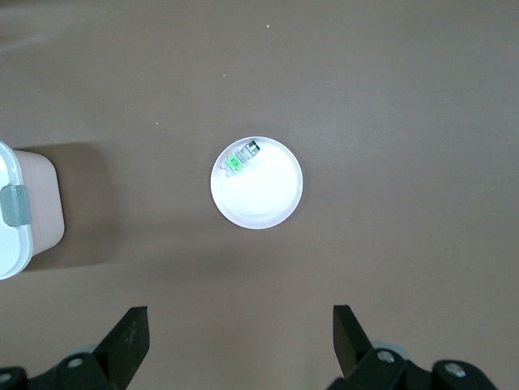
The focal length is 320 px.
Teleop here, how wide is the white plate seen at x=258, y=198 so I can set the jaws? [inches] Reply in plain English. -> The real-world width of the white plate seen at x=258, y=198 is close to 7.3in.
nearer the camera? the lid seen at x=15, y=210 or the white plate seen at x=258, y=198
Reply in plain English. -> In the depth comparison of the lid seen at x=15, y=210 and the white plate seen at x=258, y=198, the closer one is the lid.
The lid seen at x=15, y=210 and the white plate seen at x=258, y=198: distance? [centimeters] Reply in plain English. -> The distance from the lid seen at x=15, y=210 to the white plate seen at x=258, y=198 is 41.6cm.
